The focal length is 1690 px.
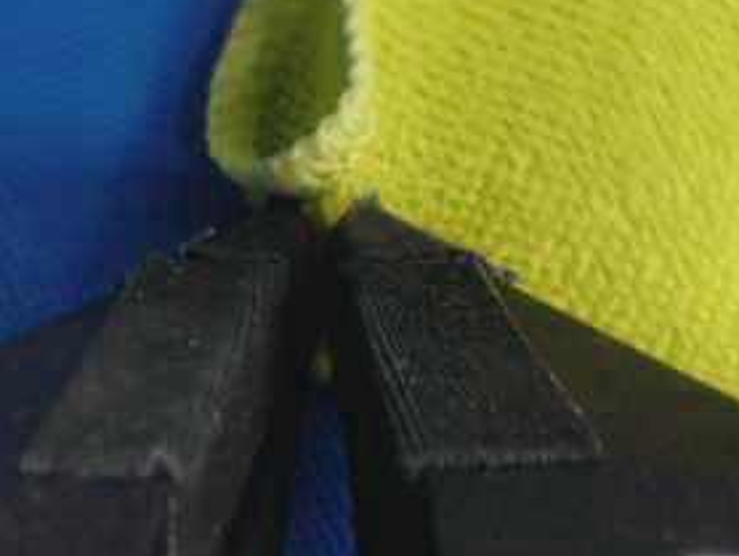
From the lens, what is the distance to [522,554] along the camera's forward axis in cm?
8.2

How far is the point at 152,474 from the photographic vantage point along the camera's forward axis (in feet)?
0.293

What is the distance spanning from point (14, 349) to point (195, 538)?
18mm

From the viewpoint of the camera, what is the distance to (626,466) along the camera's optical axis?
90 mm

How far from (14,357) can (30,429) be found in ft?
0.034

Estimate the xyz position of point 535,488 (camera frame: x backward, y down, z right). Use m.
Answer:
(-0.087, 0.011, 0.008)

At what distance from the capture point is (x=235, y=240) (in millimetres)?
126

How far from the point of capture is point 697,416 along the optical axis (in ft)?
0.320

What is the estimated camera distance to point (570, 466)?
89mm

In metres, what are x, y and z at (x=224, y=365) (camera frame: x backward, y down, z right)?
(-0.102, 0.005, -0.009)

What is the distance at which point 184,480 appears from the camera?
0.091 m

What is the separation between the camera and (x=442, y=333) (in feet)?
0.352

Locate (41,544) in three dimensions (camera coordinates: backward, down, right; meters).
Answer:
(-0.081, 0.013, -0.016)

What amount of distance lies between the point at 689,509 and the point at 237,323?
0.035 meters

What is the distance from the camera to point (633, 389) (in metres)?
0.102
